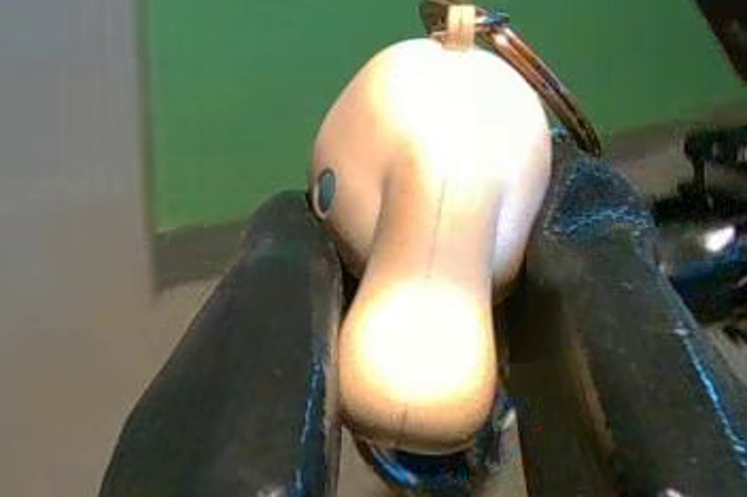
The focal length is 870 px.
Please work out how wide the white key fob is. 2.2 cm
What distance separates the white key fob from the camera? 8.0 cm
